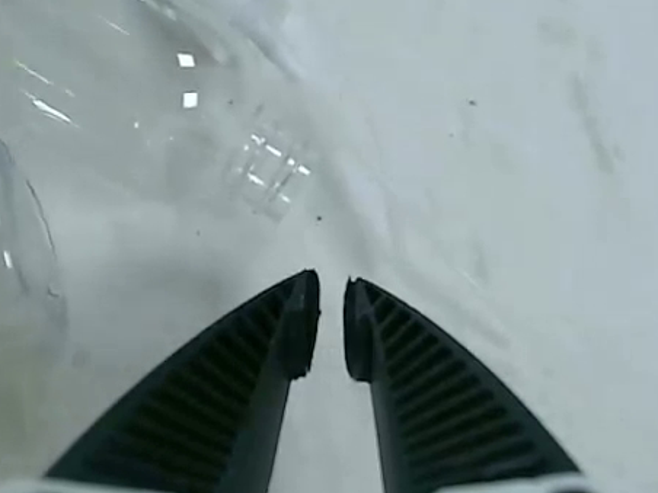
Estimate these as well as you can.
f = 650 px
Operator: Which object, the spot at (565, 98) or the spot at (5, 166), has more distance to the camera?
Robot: spot at (565, 98)
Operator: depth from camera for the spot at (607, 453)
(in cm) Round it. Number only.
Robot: 17
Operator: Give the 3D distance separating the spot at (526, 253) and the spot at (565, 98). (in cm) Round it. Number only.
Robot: 5
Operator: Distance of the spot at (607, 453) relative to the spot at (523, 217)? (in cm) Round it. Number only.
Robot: 7
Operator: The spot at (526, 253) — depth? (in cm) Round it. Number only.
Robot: 18
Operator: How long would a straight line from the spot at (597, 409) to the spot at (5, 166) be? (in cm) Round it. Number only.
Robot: 16
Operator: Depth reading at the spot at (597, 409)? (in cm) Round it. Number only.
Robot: 17
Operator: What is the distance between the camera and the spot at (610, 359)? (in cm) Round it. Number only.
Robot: 18
